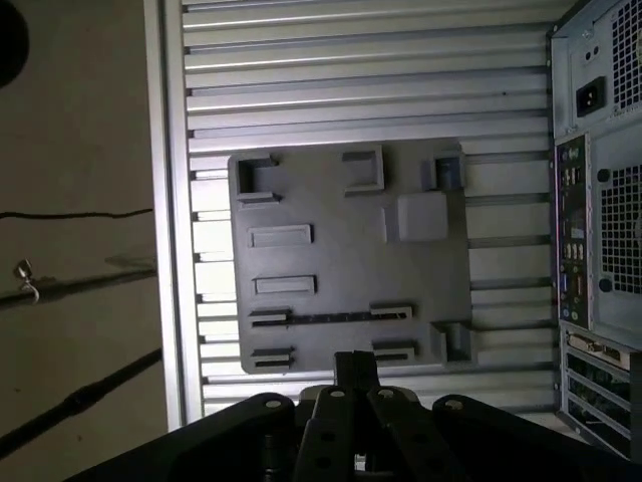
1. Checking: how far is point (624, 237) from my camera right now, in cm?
27
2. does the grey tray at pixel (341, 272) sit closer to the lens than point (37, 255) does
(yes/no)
yes
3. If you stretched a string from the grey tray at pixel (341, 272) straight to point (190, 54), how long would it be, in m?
0.25
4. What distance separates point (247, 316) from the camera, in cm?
37
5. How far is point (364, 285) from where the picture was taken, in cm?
37
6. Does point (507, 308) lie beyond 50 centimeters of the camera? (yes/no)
no
